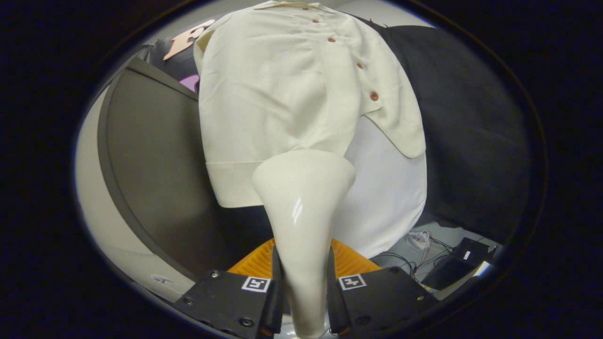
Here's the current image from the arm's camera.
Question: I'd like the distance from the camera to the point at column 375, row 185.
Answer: Approximately 24.6 cm.

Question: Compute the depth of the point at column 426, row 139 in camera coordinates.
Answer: Maybe 74.5 cm.

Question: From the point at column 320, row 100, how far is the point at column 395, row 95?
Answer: Approximately 16.8 cm.

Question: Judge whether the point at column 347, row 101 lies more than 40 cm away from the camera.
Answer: No

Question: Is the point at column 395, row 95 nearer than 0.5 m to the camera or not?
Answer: Yes

